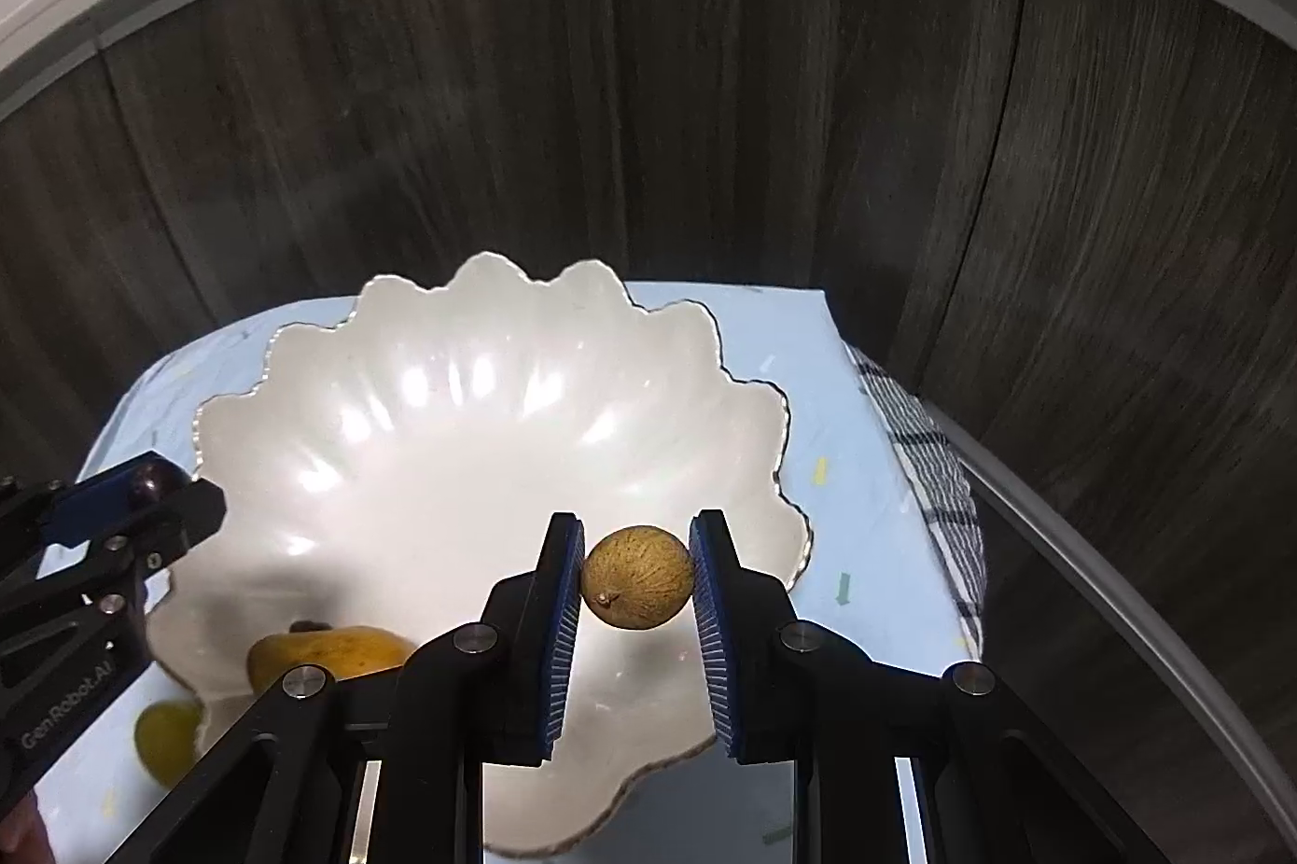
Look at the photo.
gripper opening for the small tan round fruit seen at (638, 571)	2.2 cm
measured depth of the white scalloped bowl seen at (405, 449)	29.2 cm
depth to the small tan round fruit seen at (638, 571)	10.3 cm
